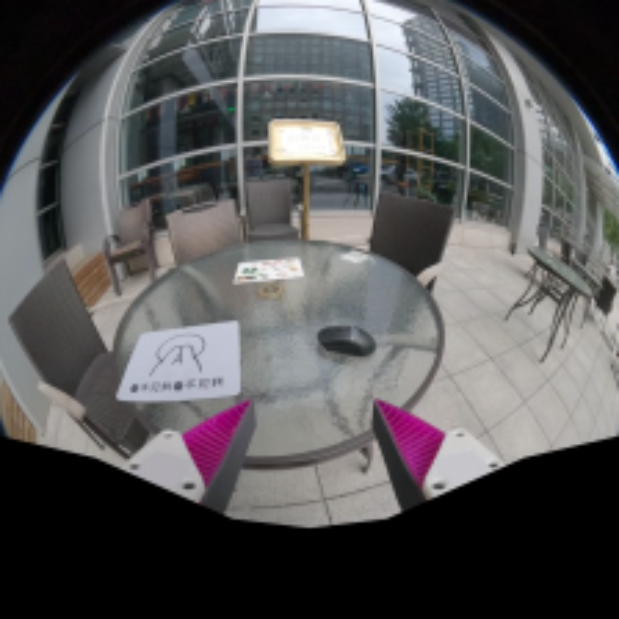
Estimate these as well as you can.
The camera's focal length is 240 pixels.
At what distance from the camera does the point at (230, 125) appear?
A: 7.3 feet
B: 5.0 feet
-> A
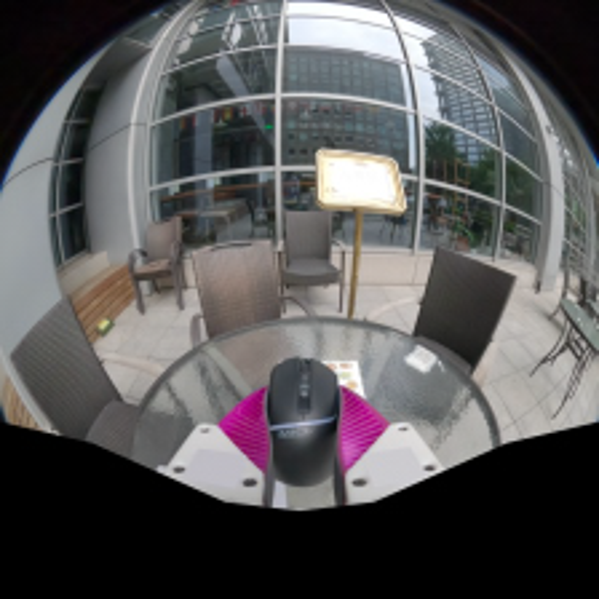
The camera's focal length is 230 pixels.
At what distance from the camera does the point at (145, 274) appear?
A: 4.4 feet
B: 7.1 feet
C: 2.7 feet
-> B
